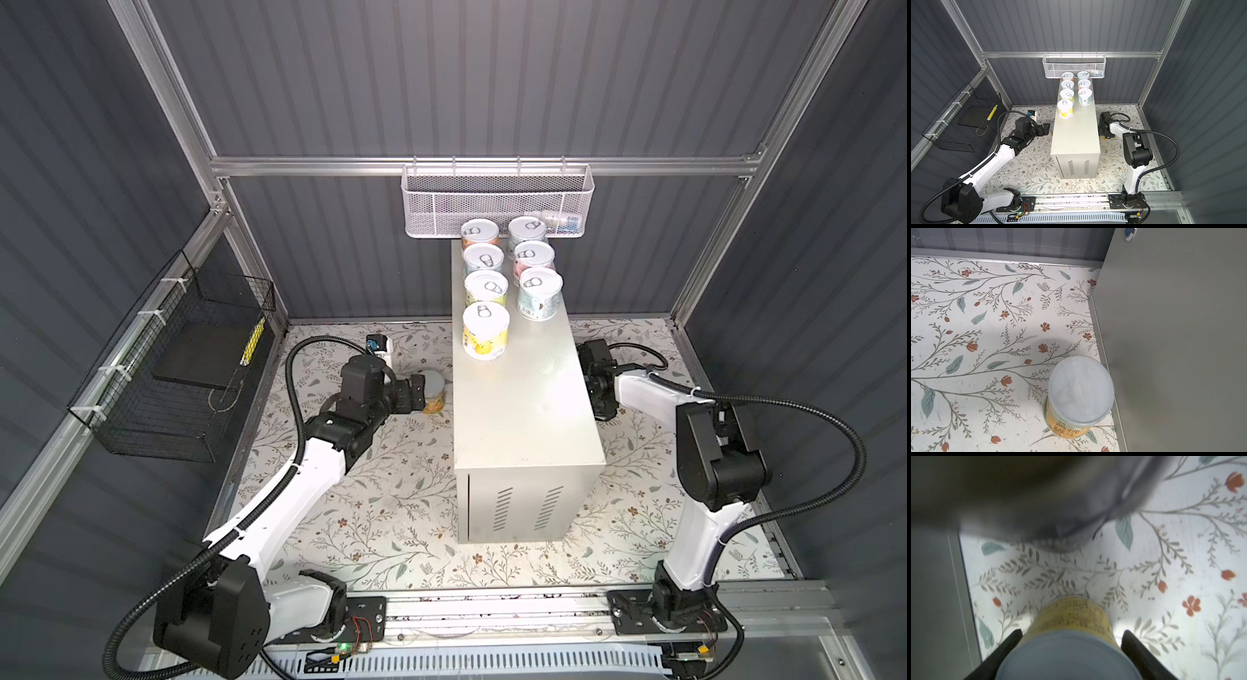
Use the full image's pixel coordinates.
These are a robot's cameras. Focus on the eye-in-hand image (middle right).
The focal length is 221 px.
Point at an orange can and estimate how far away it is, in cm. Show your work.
Position in the image: (1079, 393)
Edges: (1047, 393), (1113, 402)
Apparent size = sqrt((1113 - 1047)^2 + (402 - 393)^2) = 67 px
Actual size ≈ 7.4 cm
Distance = focal length * actual size / apparent size = 221 * 7.4 / 67 = 24.4 cm
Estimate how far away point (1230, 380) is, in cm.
15.1
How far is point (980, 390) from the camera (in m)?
0.31
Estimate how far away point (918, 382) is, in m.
0.30
